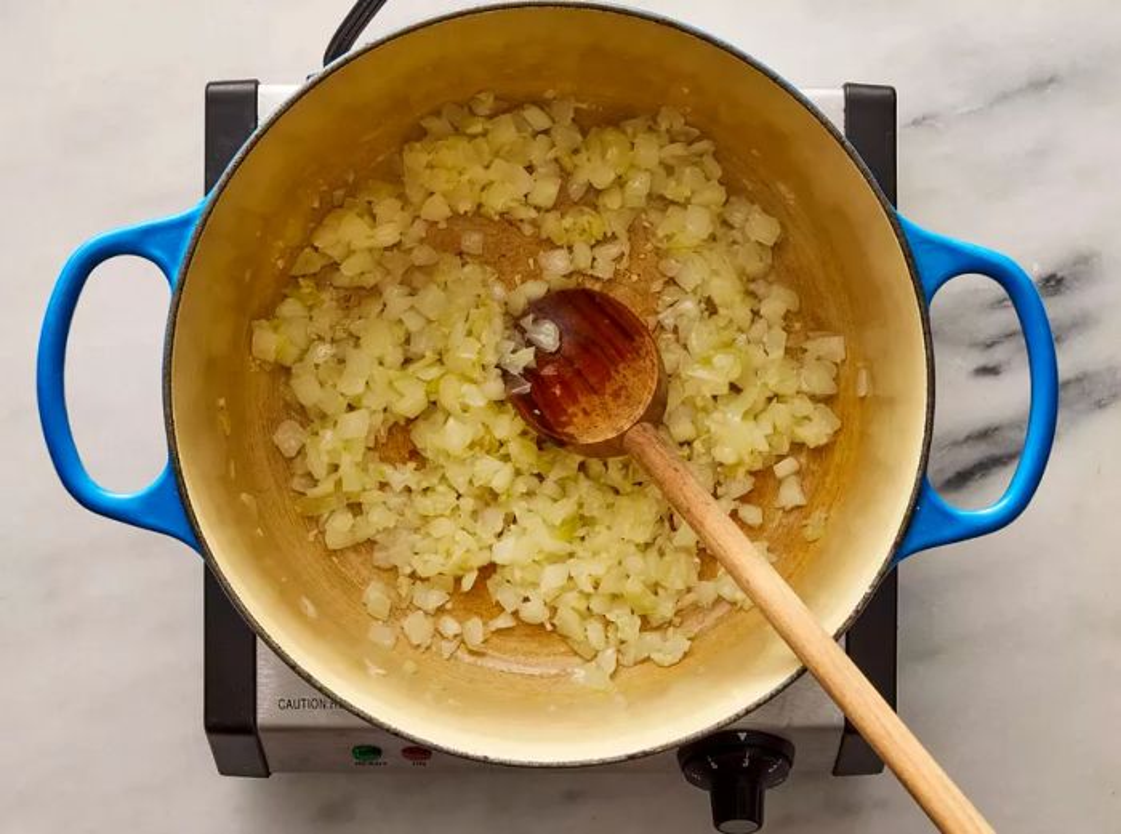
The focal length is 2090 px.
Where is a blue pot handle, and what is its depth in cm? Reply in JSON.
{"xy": [1040, 373], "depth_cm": 66.5}
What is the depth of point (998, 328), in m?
0.78
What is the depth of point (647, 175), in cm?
75.2
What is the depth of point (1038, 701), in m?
0.79
